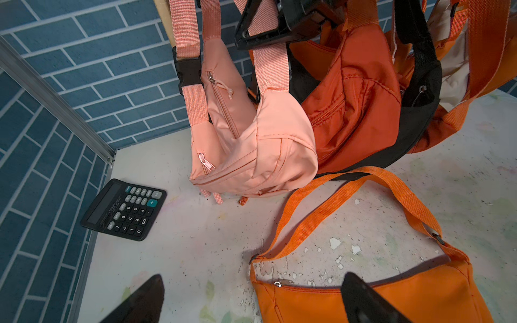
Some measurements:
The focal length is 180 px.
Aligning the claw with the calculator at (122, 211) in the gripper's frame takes 29.7 cm to the left and 17.2 cm down.
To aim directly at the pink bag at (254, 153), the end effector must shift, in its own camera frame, up.
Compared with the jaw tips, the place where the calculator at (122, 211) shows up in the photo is higher.
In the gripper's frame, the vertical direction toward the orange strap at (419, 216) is down.
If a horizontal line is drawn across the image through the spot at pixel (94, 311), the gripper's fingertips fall above it.
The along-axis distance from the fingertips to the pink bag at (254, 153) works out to 12.7 cm.
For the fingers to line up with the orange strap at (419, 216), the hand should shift 28.3 cm to the right.
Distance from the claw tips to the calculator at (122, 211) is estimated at 43.7 cm.
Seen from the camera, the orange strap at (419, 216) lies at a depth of 30.7 cm.
